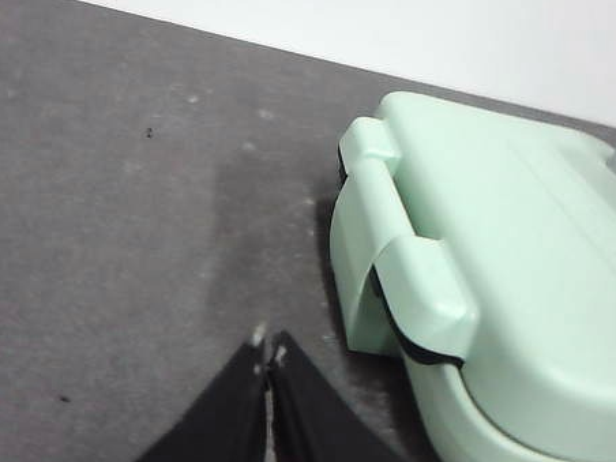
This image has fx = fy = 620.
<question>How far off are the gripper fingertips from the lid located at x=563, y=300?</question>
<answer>Roughly 6 in.</answer>
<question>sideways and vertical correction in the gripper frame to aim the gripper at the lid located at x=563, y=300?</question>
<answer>4 in right, 2 in down.</answer>
